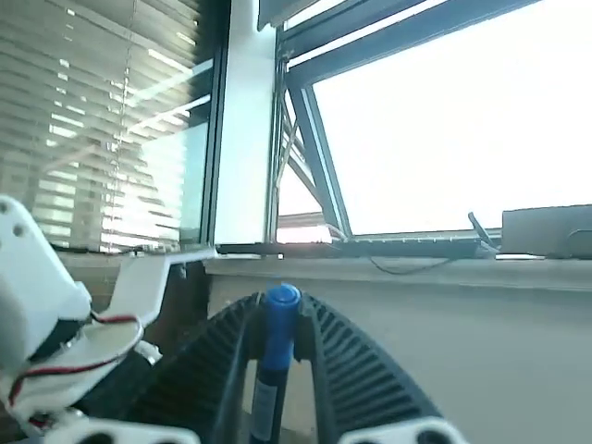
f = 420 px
Is it pixel (479,274) or pixel (530,71) that's farther from the camera? Answer: Probably pixel (530,71).
Is it pixel (481,402) or pixel (569,276) that's farther from the camera? Answer: Probably pixel (481,402).
Is it pixel (262,137) or pixel (523,248) that's farther from the camera? Answer: Probably pixel (262,137).
Measure how far pixel (569,276) and pixel (523,248) are from each other. Use centimetres. A rough figure will do. Answer: That's roughly 8 cm.
Depth to pixel (97,137), please. Use centimetres. A rough figure will do. Answer: 63 cm, roughly.
Let me check the distance from pixel (479,274) to pixel (262,137). Use centimetres. A rough figure will do. Answer: ~55 cm
How much is the distance from pixel (97,137) to pixel (530,71) (centimetres)? A rough figure will do. Answer: Looks like 68 cm.
